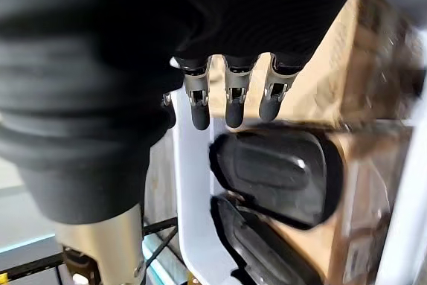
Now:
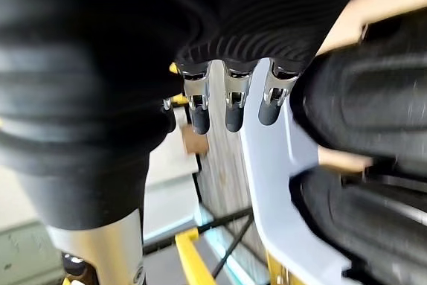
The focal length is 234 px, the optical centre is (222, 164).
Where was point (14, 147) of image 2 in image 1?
on the gripper
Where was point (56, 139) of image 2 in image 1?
on the gripper
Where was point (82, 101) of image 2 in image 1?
on the gripper
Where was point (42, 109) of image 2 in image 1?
on the gripper
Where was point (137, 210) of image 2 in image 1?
on the gripper
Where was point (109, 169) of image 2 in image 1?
on the gripper
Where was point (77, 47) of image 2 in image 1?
on the gripper
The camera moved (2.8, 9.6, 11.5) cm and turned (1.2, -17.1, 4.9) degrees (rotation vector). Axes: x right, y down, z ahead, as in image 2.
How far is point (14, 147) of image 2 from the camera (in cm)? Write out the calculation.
Same point in image 1: it moves with the camera, so can't triangulate
Depth ≈ 5.2 cm
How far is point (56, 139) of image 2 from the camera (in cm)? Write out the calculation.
Same point in image 1: it moves with the camera, so can't triangulate
Depth ≈ 5.2 cm
